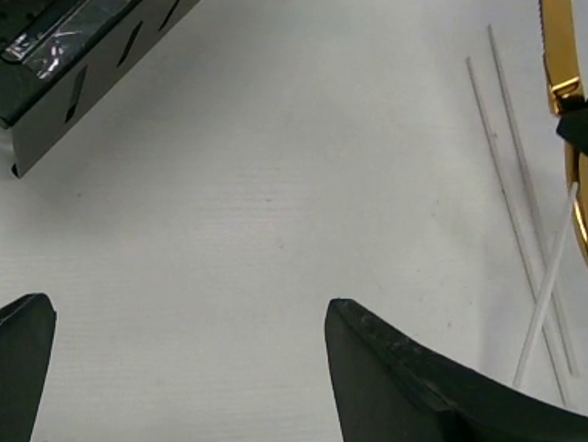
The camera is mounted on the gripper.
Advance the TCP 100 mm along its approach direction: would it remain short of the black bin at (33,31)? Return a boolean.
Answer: False
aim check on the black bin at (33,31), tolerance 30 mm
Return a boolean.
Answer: False
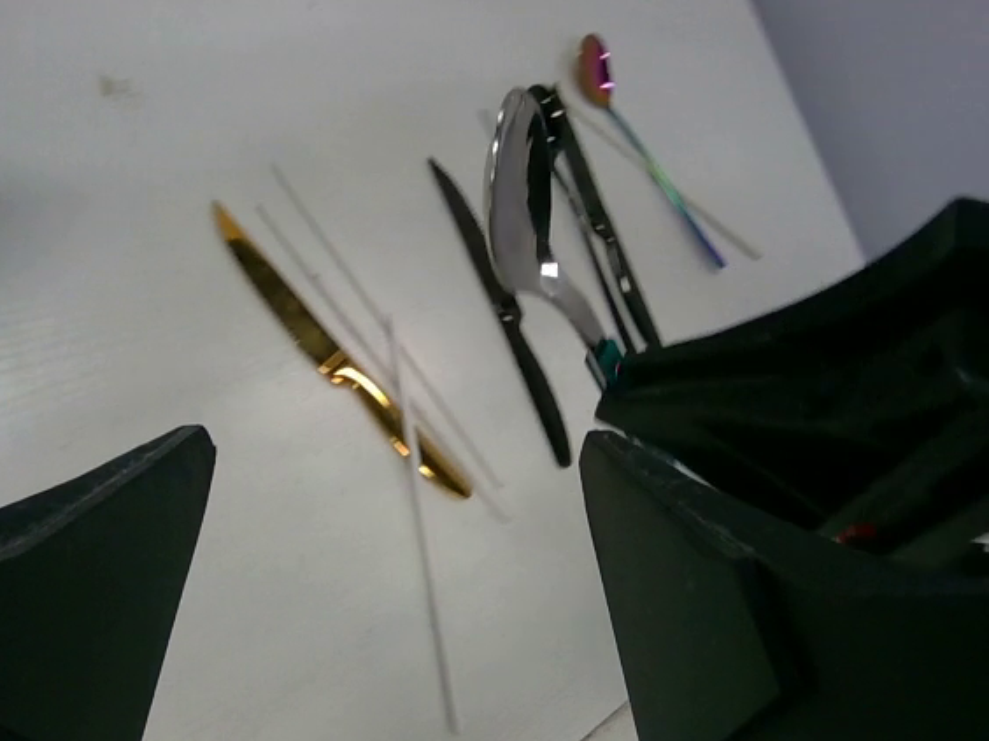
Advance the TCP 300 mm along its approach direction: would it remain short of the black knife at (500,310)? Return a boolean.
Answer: False
